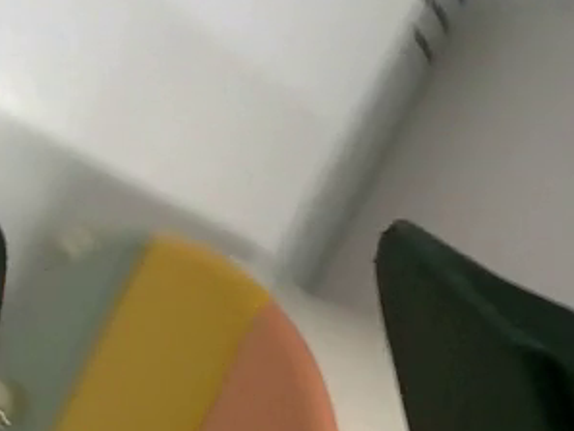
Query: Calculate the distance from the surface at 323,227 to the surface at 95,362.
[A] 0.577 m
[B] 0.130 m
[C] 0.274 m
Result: [C]
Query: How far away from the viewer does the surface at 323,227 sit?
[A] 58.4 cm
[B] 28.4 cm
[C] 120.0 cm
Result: [A]
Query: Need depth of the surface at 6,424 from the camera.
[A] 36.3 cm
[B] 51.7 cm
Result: [A]
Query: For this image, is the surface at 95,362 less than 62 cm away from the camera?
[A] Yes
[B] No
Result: [A]
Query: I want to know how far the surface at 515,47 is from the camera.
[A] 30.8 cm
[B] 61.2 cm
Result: [B]
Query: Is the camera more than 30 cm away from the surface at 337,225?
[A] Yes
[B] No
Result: [A]
